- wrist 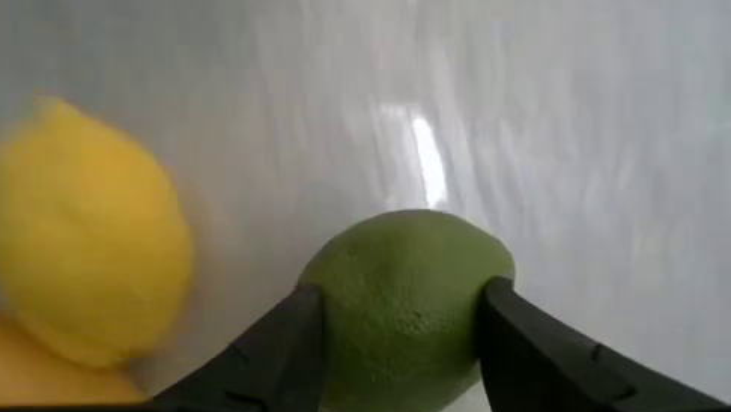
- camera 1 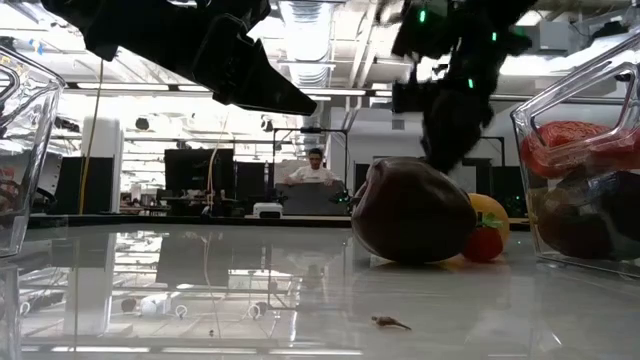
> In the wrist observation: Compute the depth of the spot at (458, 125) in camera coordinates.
It's about 164 millimeters away.
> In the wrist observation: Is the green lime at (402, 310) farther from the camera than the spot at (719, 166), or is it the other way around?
Looks like the spot at (719, 166).
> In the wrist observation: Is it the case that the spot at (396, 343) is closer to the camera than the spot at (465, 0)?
Yes
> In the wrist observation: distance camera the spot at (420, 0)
Approximately 166 millimeters.
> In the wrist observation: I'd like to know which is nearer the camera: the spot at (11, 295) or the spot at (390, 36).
The spot at (11, 295) is nearer.
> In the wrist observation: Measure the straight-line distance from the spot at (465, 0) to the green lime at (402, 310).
They're about 117 millimeters apart.
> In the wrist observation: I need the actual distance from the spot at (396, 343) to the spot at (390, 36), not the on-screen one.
My estimate is 108 millimeters.
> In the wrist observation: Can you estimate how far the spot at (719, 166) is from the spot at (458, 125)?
About 90 millimeters, straight-line.
